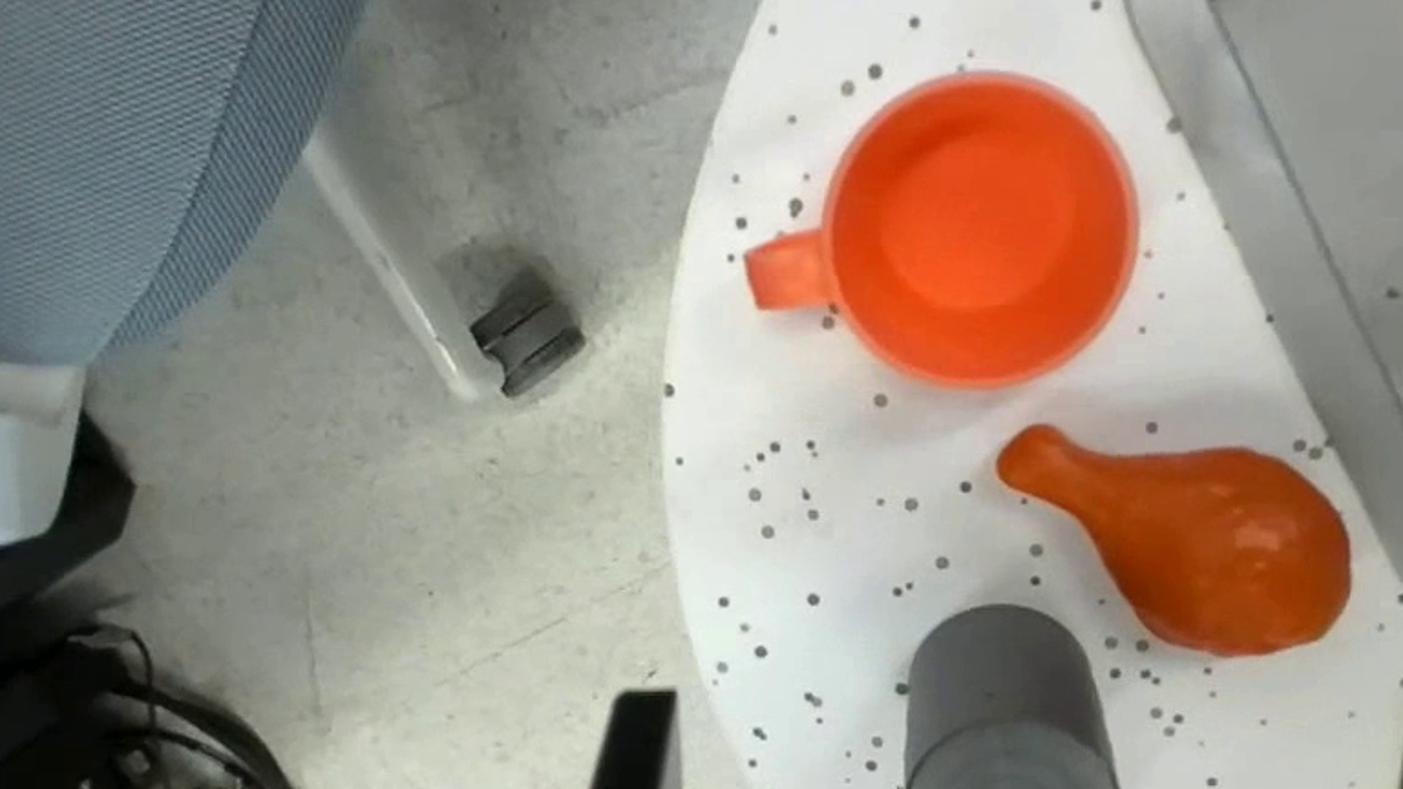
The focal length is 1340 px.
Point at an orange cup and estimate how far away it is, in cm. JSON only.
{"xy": [980, 227], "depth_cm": 28.4}
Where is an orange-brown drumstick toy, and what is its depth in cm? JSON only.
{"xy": [1208, 537], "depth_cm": 27.8}
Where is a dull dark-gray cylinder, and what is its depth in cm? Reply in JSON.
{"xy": [1012, 755], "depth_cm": 26.3}
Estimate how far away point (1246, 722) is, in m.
0.323
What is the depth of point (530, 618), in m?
0.943
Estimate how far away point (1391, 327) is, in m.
0.333
